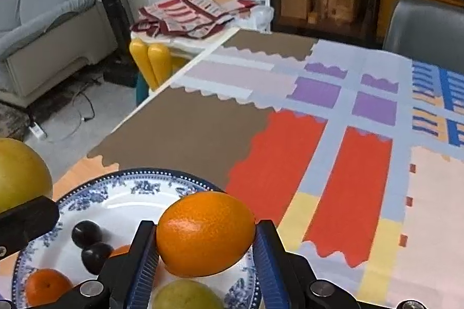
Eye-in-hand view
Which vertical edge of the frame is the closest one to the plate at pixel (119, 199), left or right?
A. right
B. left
B

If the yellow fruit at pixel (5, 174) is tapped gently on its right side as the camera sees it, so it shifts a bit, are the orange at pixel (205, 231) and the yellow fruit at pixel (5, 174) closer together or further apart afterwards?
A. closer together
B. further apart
B

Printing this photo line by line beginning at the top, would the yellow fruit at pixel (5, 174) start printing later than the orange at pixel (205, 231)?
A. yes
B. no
B

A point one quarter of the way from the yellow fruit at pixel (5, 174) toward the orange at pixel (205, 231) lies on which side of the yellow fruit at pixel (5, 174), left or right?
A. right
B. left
A

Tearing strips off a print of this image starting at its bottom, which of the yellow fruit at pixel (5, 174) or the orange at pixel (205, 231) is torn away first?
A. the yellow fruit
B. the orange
B

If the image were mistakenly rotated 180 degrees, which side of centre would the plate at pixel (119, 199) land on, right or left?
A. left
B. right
B

